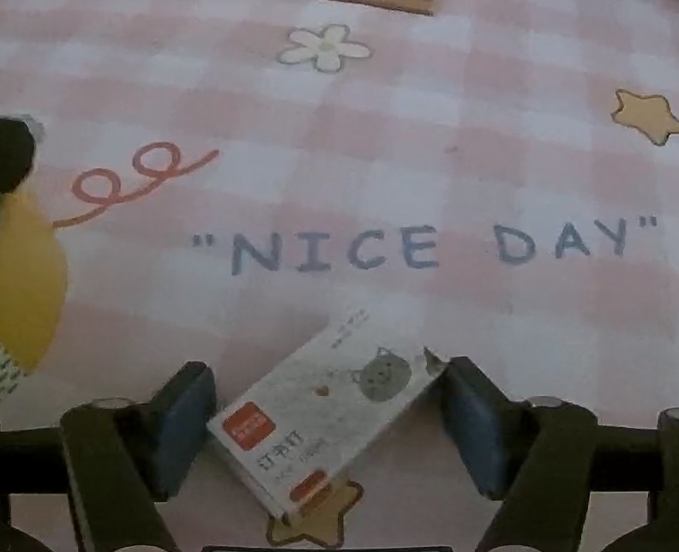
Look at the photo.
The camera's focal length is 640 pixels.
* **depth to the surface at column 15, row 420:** 16 centimetres
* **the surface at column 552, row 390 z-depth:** 17 centimetres
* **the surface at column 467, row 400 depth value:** 12 centimetres
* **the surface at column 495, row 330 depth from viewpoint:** 18 centimetres
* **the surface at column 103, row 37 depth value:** 27 centimetres
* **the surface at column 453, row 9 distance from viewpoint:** 28 centimetres
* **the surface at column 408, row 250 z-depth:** 20 centimetres
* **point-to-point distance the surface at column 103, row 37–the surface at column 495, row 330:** 22 centimetres
